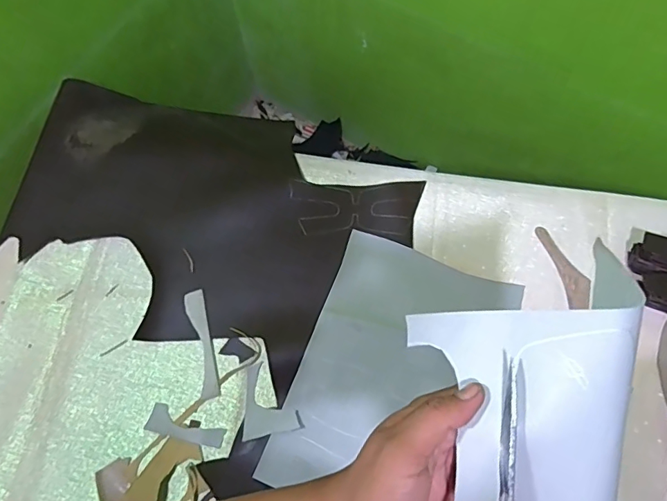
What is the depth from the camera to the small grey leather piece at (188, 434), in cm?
68.5
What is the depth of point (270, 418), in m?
0.694
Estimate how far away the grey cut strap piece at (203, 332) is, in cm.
72.0
